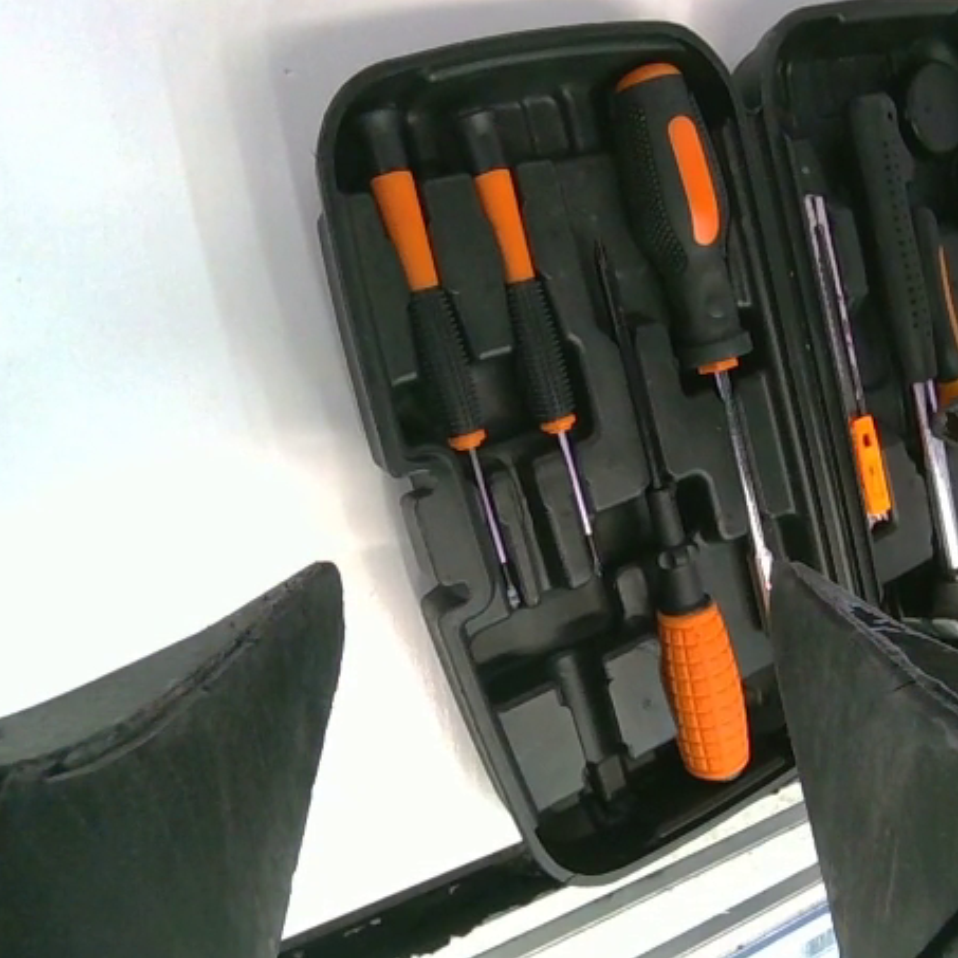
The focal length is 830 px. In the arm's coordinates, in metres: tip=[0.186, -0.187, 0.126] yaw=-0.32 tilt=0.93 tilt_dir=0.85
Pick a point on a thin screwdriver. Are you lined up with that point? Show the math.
Thin screwdriver: at (440, 347)
Where the gripper would land if it went straight down: (411, 537)
Gap right in the picture ≈ 0.009 m
Gap up in the picture ≈ 0.052 m
Picture right, in the arm's axes = (cos(yaw), sin(yaw)) = (cos(-0.32), sin(-0.32)) = (0.949, -0.315)
Picture up, in the arm's axes = (-sin(yaw), cos(yaw)) = (0.315, 0.949)
Move = gap right × picture right + gap up × picture up = 0.009 × (0.949, -0.315) + 0.052 × (0.315, 0.949) = (0.025, 0.047) m
New position = tip + move = (0.186, -0.187) + (0.025, 0.047) = (0.211, -0.140) m
Length of the move = √(0.025² + 0.047²) = 0.053 m
Lined up (within 0.02 m)? 0.053 ≥ 0.02, so no
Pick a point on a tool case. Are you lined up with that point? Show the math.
Tool case: at (557, 682)
Where the gripper would land if it went straight down: (411, 537)
Gap right in the picture ≈ 0.049 m
Gap up in the picture ≈ -0.050 m
Picture right, in the arm's axes = (cos(yaw), sin(yaw)) = (cos(-0.32), sin(-0.32)) = (0.949, -0.315)
Picture up, in the arm's axes = (-sin(yaw), cos(yaw)) = (0.315, 0.949)
Move = gap right × picture right + gap up × picture up = 0.049 × (0.949, -0.315) + (-0.050) × (0.315, 0.949) = (0.031, -0.063) m
New position = tip + move = (0.186, -0.187) + (0.031, -0.063) = (0.217, -0.250) m
Length of the move = √(0.031² + (-0.063)²) = 0.070 m
Lined up (within 0.02 m)? 0.070 ≥ 0.02, so no
